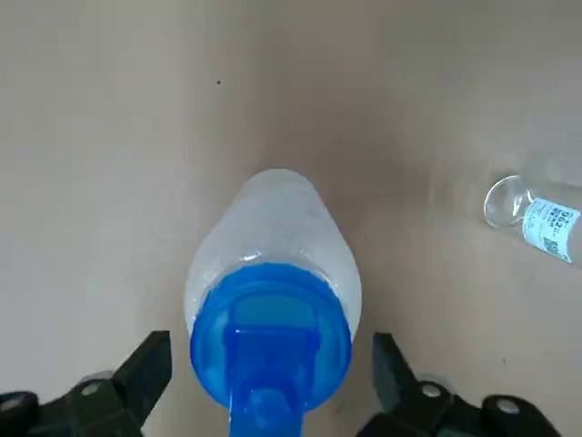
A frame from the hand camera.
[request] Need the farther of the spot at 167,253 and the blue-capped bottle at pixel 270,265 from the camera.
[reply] The spot at 167,253
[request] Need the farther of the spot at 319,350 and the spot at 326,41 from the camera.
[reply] The spot at 326,41
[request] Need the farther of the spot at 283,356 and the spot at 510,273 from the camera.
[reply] The spot at 510,273
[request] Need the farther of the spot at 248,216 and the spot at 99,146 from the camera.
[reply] The spot at 99,146
